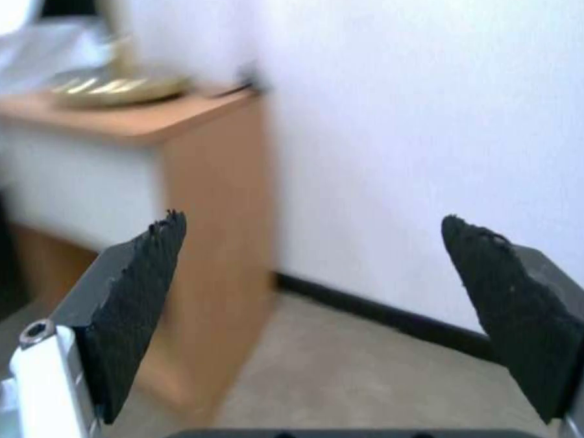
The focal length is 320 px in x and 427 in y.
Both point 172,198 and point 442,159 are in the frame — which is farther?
point 442,159

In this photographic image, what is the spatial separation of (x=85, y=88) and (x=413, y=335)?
77.9 centimetres

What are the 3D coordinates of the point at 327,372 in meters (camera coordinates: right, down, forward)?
(0.080, 0.259, 0.710)

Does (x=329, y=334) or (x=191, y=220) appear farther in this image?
(x=329, y=334)

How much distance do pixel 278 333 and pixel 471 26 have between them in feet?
2.076

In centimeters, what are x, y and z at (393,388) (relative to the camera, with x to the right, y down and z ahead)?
(21.8, 27.3, 67.7)

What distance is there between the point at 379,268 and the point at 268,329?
11.84 inches

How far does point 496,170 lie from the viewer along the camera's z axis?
2.024 feet

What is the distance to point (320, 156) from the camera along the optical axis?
2.459 ft

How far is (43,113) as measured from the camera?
18.34 inches

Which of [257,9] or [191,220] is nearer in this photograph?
[191,220]

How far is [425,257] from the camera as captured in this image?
0.726 m

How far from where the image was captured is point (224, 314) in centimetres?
60.4

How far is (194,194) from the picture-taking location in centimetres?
48.0

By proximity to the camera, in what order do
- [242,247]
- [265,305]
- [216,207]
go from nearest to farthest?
1. [216,207]
2. [242,247]
3. [265,305]

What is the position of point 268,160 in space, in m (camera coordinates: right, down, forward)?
(-0.051, -0.097, 0.703)

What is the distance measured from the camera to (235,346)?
660 mm

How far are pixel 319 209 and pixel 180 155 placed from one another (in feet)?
1.380

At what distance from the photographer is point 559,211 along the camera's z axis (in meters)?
0.597

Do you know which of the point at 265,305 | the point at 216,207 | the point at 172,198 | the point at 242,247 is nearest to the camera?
the point at 172,198

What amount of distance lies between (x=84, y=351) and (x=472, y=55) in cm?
67.6

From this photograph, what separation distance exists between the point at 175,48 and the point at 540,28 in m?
0.771

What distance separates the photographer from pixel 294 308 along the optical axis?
2.836 ft
